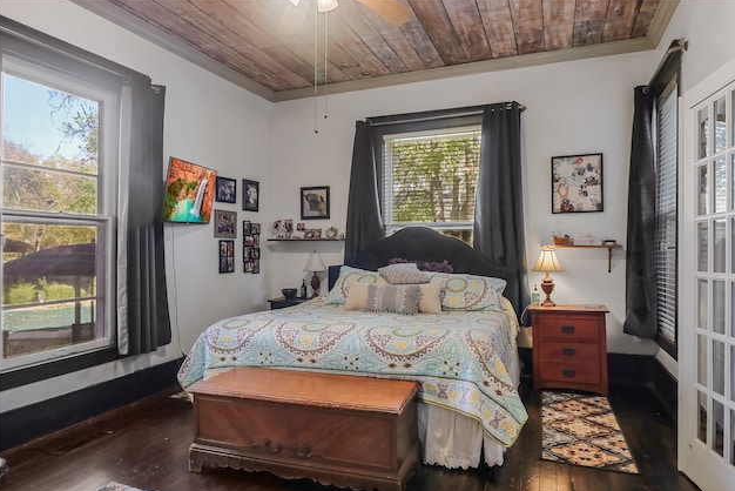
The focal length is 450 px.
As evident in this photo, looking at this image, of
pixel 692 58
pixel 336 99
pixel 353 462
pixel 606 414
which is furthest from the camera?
pixel 336 99

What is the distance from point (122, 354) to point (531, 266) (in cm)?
351

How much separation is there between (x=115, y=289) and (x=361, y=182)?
2.45 m

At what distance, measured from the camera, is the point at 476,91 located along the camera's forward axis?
4.47 meters

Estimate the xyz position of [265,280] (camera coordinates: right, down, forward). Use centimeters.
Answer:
(-116, 40, 518)

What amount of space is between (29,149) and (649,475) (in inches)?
161

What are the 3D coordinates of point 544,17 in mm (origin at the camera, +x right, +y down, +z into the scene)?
(1369, -1769, 3517)

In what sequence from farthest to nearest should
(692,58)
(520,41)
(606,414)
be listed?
(520,41) → (606,414) → (692,58)

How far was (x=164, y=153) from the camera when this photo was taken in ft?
12.6

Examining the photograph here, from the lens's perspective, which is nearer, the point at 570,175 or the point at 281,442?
the point at 281,442

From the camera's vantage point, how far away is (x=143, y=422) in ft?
10.3

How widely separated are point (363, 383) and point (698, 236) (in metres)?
1.85

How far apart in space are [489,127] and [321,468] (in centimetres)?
331

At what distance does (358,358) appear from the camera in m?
2.59

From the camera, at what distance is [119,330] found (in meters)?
3.34

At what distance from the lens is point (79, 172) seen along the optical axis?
10.5ft

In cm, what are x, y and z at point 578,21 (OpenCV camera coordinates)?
(167, -177, 359)

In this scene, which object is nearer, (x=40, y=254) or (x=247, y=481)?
(x=247, y=481)

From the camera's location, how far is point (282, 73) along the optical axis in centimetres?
465

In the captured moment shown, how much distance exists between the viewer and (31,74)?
2.89m

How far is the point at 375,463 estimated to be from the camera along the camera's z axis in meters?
2.14

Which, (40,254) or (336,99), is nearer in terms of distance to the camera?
(40,254)

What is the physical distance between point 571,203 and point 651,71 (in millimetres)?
1285
